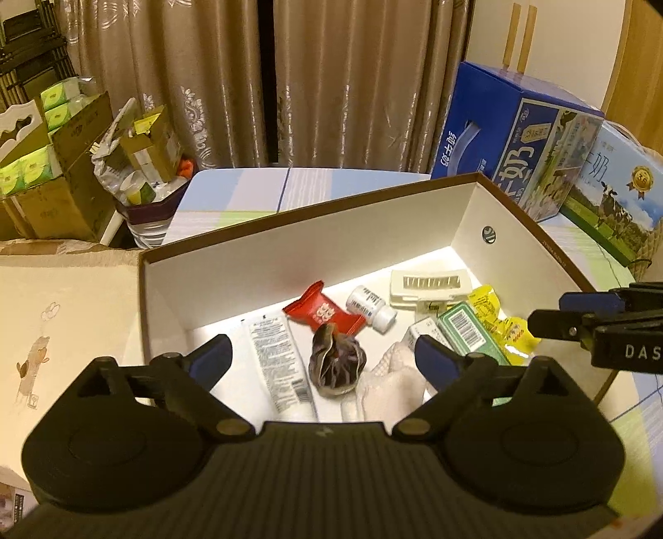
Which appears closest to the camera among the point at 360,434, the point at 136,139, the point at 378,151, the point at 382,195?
the point at 360,434

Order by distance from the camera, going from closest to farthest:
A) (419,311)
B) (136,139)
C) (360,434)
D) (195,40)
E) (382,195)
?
(360,434)
(382,195)
(419,311)
(136,139)
(195,40)

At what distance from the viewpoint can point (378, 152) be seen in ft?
4.593

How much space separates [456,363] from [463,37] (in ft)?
4.373

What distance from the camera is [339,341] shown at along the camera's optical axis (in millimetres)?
245

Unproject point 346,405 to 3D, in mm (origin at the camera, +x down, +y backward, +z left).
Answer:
(112, -226, -17)

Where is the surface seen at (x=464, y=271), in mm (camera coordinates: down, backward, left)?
(9, -310, -151)

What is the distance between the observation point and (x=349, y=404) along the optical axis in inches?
8.86

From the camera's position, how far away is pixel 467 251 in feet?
1.172

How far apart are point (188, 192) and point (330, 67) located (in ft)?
3.253

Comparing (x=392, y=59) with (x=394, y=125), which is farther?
(x=394, y=125)

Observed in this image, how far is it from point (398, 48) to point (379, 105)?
28.5 centimetres

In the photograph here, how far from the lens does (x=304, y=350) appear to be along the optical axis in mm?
286

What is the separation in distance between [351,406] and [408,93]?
1280 mm

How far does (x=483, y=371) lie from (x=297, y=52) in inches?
51.65

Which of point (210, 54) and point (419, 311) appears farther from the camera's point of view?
point (210, 54)

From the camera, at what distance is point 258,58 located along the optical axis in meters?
1.038

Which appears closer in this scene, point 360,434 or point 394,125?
point 360,434

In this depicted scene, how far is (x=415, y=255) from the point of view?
362mm

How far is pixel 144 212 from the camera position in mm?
796

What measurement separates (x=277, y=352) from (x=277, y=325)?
32mm

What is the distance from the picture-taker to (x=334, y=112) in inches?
49.38

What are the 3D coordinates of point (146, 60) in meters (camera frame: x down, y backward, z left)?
(-0.904, -0.986, 0.795)
